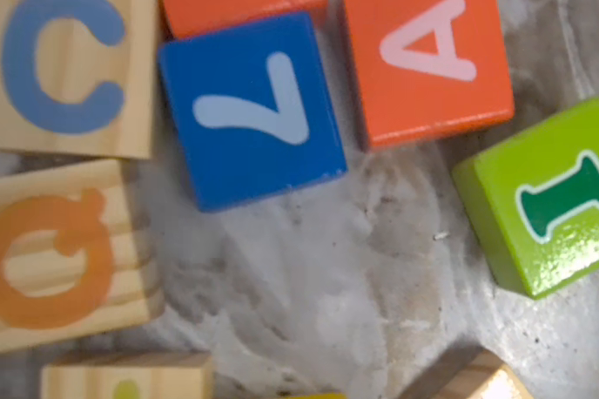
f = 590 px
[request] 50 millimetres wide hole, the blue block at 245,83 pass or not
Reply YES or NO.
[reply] YES
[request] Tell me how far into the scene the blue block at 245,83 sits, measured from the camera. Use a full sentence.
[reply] The picture puts the blue block at 245,83 at a depth of 110 millimetres.
